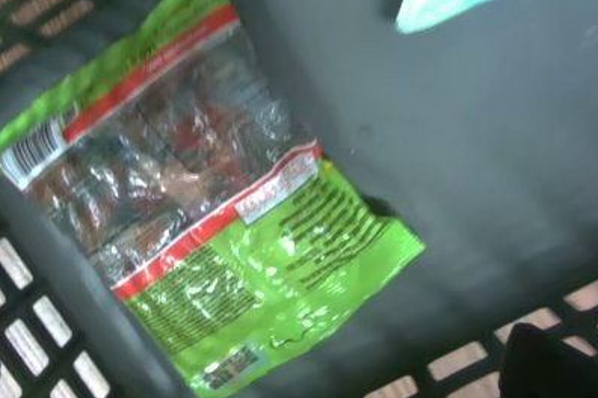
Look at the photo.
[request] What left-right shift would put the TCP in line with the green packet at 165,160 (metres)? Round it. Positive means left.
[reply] 0.03
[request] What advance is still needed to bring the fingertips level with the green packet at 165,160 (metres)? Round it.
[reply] 0.13
